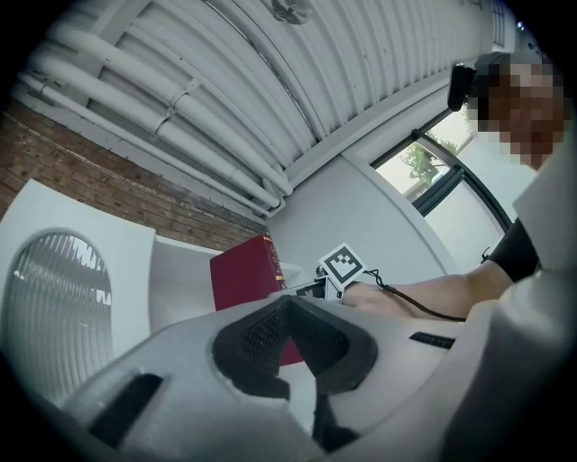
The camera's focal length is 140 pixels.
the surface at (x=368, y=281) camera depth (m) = 0.82
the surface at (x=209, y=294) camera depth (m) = 0.47
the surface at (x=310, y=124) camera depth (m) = 1.10
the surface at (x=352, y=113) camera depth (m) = 1.10
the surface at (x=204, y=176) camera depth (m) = 0.74
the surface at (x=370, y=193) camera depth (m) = 0.98
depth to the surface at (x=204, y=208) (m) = 0.83
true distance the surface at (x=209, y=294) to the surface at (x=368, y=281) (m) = 0.93
